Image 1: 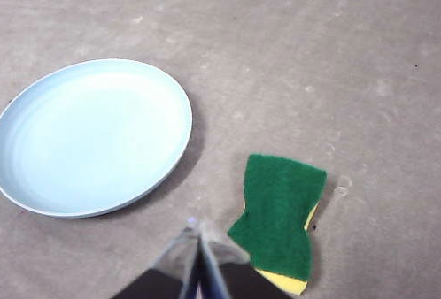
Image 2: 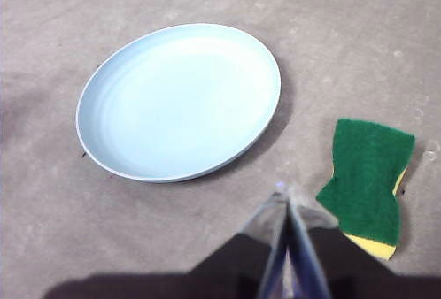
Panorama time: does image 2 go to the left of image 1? Yes.
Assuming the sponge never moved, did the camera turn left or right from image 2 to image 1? Right.
